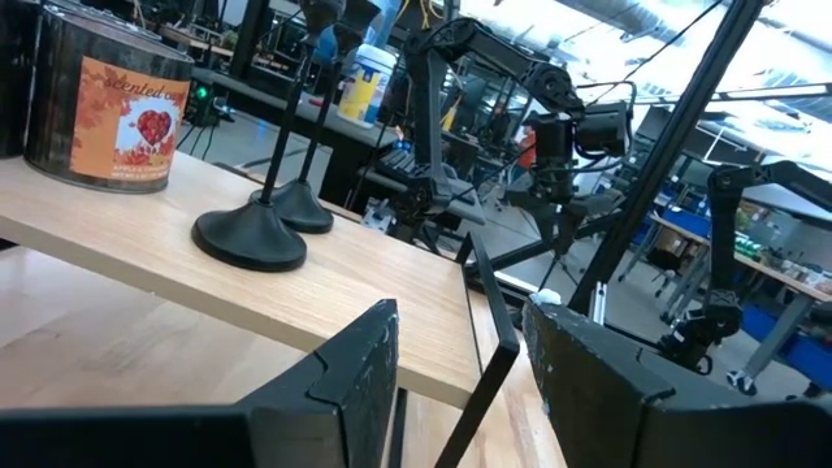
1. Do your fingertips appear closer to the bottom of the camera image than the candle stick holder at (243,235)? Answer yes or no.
Yes.
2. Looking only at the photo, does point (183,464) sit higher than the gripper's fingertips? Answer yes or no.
No.
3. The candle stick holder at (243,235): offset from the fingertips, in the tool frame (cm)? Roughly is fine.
The fingertips will meet the candle stick holder at (243,235) after a gripper-frame move of 11 centimeters to the left, 3 centimeters down and 14 centimeters forward.
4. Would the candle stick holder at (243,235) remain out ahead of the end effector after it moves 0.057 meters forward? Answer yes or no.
Yes.
